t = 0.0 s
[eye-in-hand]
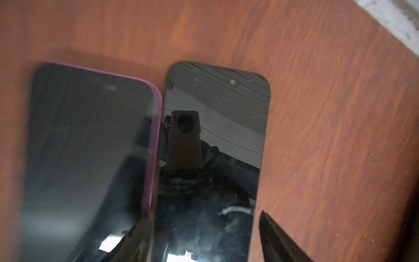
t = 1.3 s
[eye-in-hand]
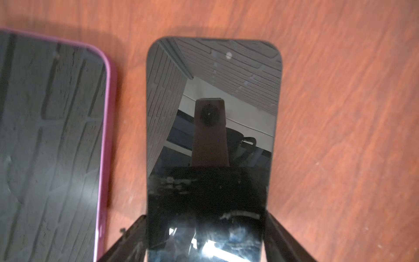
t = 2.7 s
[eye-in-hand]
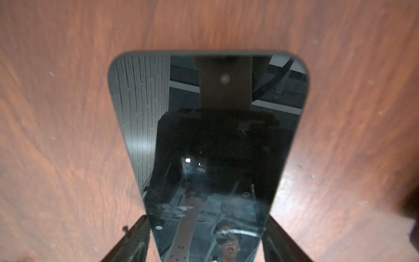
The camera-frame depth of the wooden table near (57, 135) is 8.5 centimetres.
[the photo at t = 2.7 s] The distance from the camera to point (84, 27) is 6.0 centimetres.
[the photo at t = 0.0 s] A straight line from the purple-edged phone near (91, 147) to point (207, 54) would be 10.4 centimetres long.
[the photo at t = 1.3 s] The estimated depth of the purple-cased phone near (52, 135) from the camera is 9.2 centimetres.
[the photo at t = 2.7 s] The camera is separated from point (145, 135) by 7.5 centimetres.
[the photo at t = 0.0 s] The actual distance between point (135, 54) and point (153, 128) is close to 5.2 centimetres.
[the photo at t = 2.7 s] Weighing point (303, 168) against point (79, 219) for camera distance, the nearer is point (303, 168).
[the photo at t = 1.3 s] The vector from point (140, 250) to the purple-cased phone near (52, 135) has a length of 8.6 centimetres.
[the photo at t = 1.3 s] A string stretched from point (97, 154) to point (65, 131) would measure 2.4 centimetres.
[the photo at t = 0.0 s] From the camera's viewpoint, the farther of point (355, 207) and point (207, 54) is point (355, 207).
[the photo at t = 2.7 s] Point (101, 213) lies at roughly 11.4 centimetres from the camera.
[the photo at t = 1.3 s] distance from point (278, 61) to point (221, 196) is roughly 7.9 centimetres
